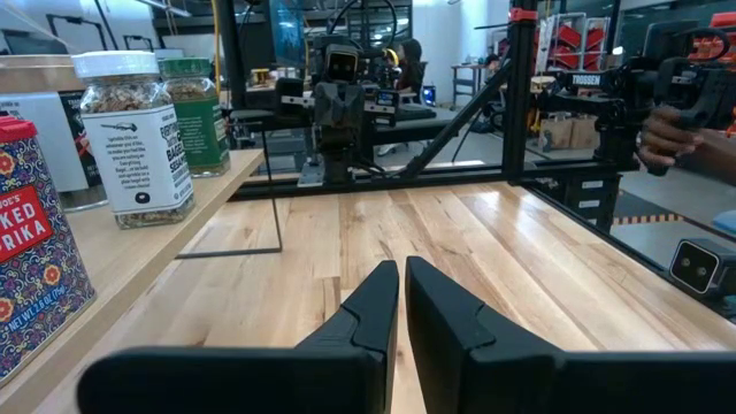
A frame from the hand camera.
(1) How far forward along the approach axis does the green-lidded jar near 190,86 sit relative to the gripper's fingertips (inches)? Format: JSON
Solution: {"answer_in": 11}
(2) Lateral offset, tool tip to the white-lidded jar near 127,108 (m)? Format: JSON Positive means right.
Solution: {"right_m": -0.16}
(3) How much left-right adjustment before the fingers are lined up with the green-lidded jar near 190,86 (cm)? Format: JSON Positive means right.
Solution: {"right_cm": -18}
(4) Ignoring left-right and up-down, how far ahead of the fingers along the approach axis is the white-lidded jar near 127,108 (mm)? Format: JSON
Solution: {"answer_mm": 131}
